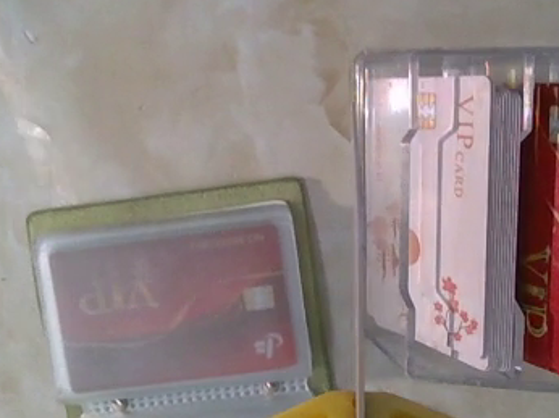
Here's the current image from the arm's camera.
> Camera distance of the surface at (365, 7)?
22.4 cm or so.
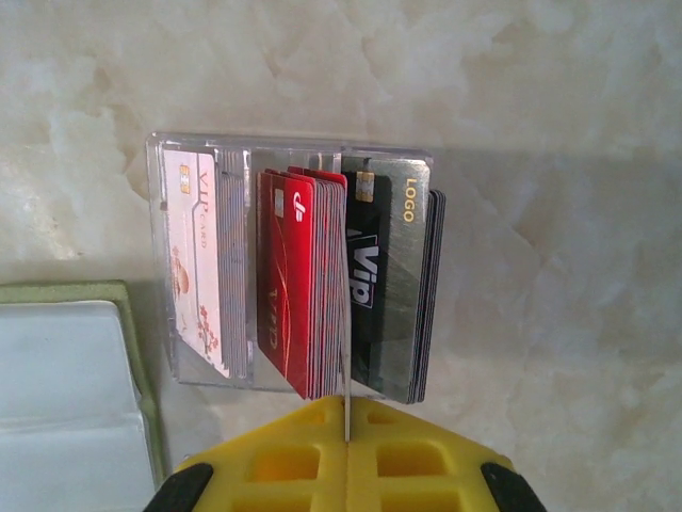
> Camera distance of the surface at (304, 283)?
15.4 cm or so.
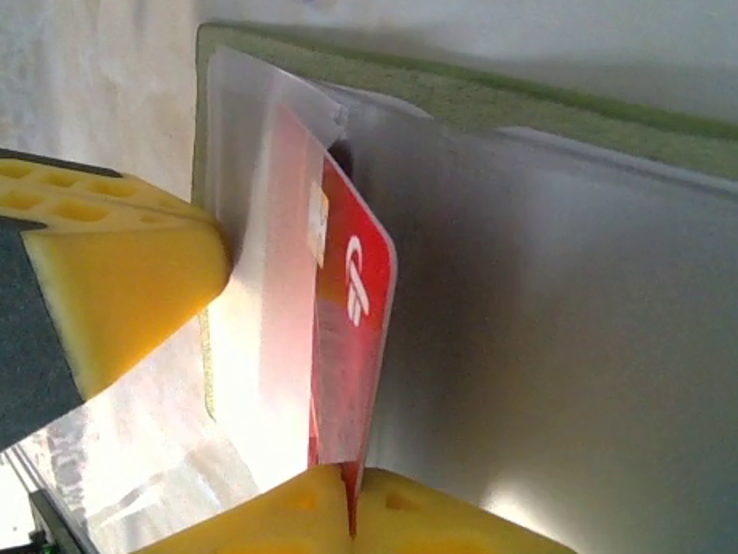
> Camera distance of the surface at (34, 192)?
12.6 cm or so.
